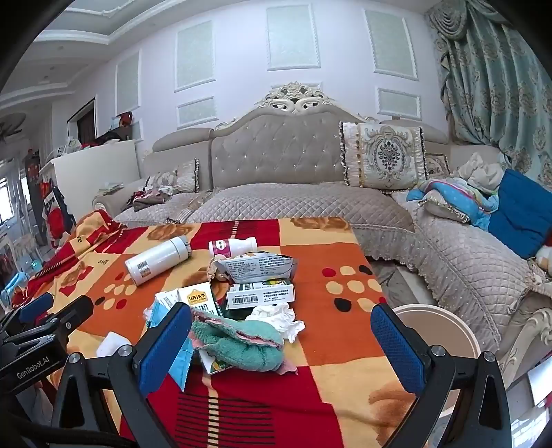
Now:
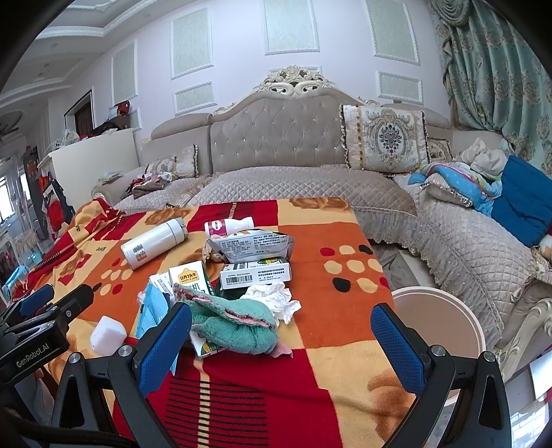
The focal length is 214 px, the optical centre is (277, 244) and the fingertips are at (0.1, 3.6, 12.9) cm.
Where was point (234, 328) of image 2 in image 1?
[244, 348]
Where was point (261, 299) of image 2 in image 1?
[267, 320]
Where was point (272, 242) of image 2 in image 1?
[276, 264]
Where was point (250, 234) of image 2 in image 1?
[255, 256]
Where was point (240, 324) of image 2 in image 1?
[250, 344]
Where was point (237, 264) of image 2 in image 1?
[242, 285]
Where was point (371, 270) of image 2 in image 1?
[371, 290]
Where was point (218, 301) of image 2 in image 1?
[229, 323]
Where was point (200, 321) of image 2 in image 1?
[212, 342]
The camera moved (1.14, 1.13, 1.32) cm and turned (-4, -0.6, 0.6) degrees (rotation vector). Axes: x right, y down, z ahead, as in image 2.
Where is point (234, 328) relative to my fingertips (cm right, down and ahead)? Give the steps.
Match in image 1: (244, 348)
Lens distortion: small
Corrected for the turn = (244, 348) rotated by (4, 0.6, -0.6) degrees = (248, 330)
Parallax in x = 248 - 234 = 14 px
Pixels from centre = 248 - 277 = -29 px
Depth = (focal length * move right - pixels from centre * move ahead) / parallax = (214 * 1.14 - (-29) * 1.32) / 14 = (243.96 - (-38.28)) / 14 = 282.24 / 14 = 20.2 cm
Right of the camera ≈ -4.4 cm
Down from the camera ≈ 8.5 cm
Offset = (right, down, depth) - fingertips = (-4.4, 8.5, 20.2) - (0.1, 3.6, 12.9) = (-4.5, 4.9, 7.3) cm
Would the fingertips close on that exact spot? no
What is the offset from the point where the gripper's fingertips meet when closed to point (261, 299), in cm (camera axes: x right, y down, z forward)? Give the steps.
Match in image 1: (267, 320)
Lens distortion: small
Corrected for the turn = (267, 320) rotated by (4, 0.6, -0.6) degrees = (270, 304)
Parallax in x = 270 - 261 = 9 px, too small to triangulate
Depth ≈ 27.3 cm
Right of the camera ≈ -2.2 cm
Down from the camera ≈ 7.2 cm
Offset = (right, down, depth) - fingertips = (-2.2, 7.2, 27.3) - (0.1, 3.6, 12.9) = (-2.3, 3.6, 14.4) cm
Would the fingertips close on that exact spot? no
